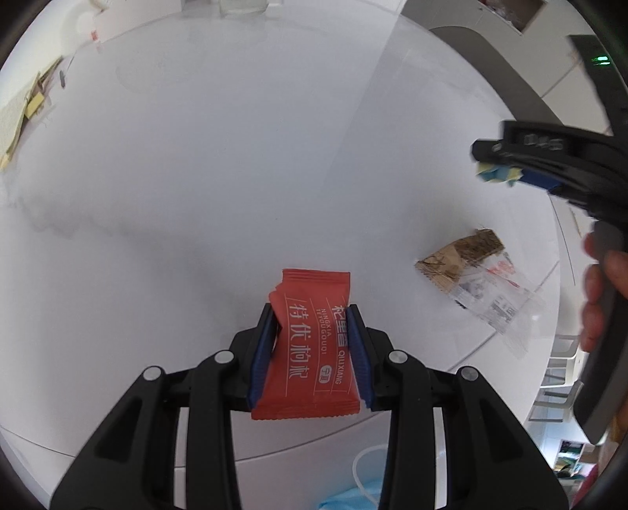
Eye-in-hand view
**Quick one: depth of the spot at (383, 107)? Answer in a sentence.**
The estimated depth of the spot at (383, 107) from the camera is 8.1 in.

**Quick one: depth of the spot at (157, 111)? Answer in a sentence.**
The estimated depth of the spot at (157, 111) from the camera is 6.4 in.

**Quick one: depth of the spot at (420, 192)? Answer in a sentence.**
The estimated depth of the spot at (420, 192) from the camera is 7.3 in.

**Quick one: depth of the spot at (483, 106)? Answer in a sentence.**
The estimated depth of the spot at (483, 106) from the camera is 10.4 in.

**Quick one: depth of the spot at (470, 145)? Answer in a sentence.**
The estimated depth of the spot at (470, 145) from the camera is 8.7 in.

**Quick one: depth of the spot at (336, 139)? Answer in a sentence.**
The estimated depth of the spot at (336, 139) from the camera is 7.2 in.

